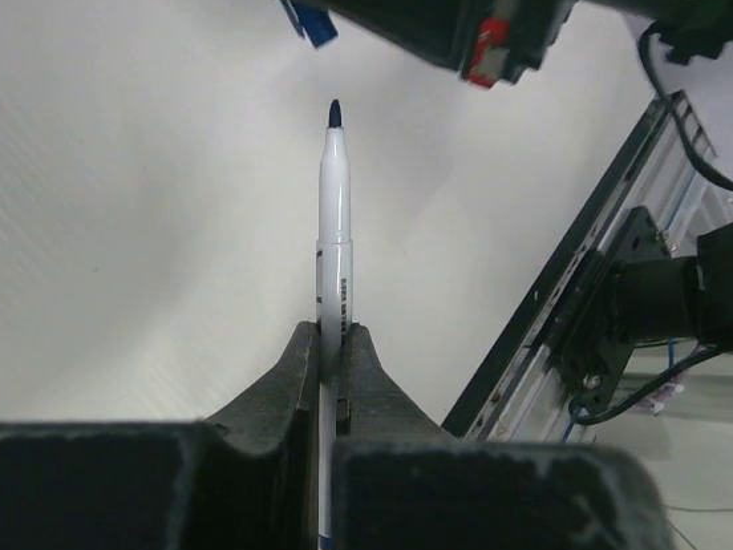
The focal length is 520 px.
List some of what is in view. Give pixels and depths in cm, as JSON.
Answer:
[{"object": "grey-silver pen", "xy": [333, 226], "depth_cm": 13.3}]

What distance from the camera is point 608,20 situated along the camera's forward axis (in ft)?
1.662

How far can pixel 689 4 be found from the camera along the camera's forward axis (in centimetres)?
13.2

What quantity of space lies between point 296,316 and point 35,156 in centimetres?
13.7

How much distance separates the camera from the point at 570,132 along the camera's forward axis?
17.44 inches

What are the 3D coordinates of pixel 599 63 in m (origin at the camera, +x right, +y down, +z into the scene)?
(0.219, -0.199, 0.487)

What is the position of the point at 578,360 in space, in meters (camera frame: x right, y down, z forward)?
(0.157, 0.063, 0.385)

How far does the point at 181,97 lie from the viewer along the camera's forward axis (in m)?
0.249

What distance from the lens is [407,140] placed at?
331 mm

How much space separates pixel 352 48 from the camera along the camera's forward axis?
31.5cm

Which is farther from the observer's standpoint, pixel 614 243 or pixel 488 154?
pixel 614 243

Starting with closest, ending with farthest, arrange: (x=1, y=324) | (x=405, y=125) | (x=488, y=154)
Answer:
(x=1, y=324)
(x=405, y=125)
(x=488, y=154)

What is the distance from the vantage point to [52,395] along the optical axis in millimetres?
203

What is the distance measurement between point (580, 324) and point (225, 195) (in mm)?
283

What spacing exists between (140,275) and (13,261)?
0.048m

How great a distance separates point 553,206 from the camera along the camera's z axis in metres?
0.415

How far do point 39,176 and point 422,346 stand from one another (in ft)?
0.714

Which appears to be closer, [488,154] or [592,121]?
[488,154]
